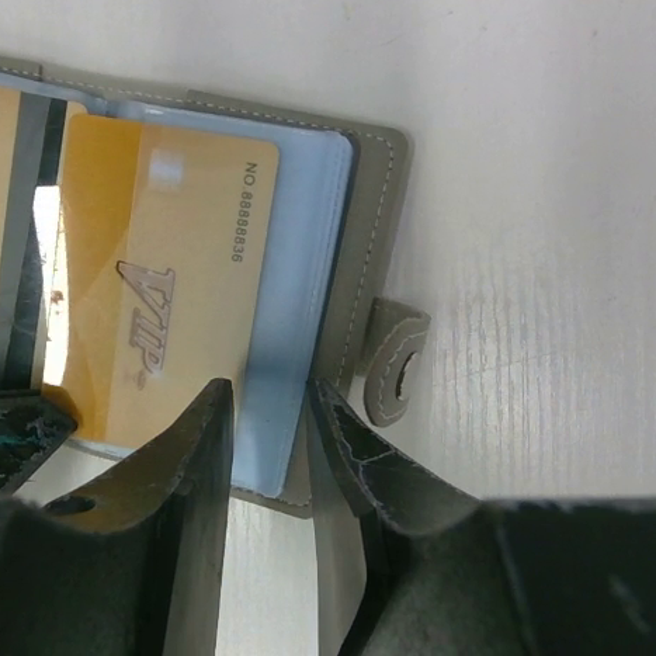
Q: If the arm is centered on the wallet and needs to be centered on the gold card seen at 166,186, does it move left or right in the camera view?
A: Left
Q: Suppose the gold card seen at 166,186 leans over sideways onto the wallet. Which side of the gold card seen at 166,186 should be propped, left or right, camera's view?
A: Right
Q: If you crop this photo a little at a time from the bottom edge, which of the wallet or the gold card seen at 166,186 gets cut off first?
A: The wallet
